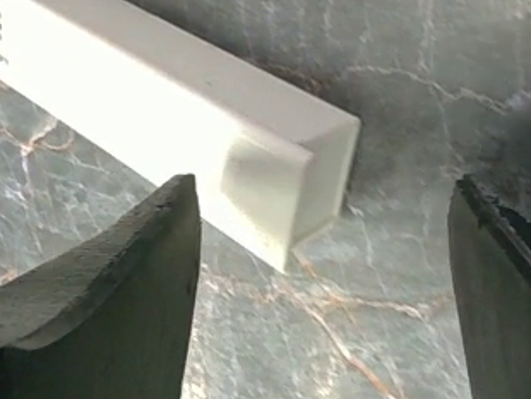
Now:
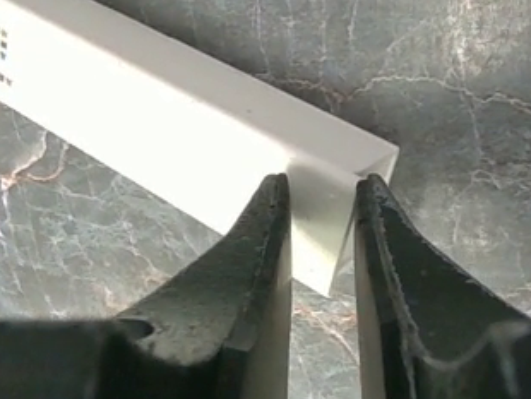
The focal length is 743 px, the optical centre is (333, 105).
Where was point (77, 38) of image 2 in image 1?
[68, 19]
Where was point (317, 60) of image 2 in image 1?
[296, 47]
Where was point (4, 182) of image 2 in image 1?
[23, 148]
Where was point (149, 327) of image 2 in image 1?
on the gripper
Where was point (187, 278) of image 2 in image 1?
on the gripper
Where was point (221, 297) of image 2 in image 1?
on the gripper
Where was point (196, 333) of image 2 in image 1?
on the gripper
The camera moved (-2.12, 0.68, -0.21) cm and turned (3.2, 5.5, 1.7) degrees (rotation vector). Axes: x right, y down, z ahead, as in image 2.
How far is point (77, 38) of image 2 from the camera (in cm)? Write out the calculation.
In image 1: (68, 19)
Lens distortion: small
Without the rotation = (68, 19) rotated by (-3.2, -5.5, -1.7) degrees = (-16, 67)
Shift in x = -16 - 77 = -93 px
Pixels from centre = -16 - 333 = -349 px
Depth = (focal length * move right - pixels from centre * move ahead) / shift = (743 * (-2.12) - (-349) * (-0.21)) / (-93) = (-1575.16 - 73.29) / (-93) = -1648.45 / (-93) = 17.7 cm
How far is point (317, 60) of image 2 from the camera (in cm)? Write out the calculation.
In image 1: (296, 47)
Lens distortion: small
Without the rotation = (296, 47) rotated by (-3.2, -5.5, -1.7) degrees = (223, 90)
Shift in x = 223 - 317 = -94 px
Pixels from centre = 223 - 333 = -110 px
Depth = (focal length * move right - pixels from centre * move ahead) / shift = (743 * (-2.12) - (-110) * (-0.21)) / (-94) = (-1575.16 - 23.1) / (-94) = -1598.26 / (-94) = 17.0 cm
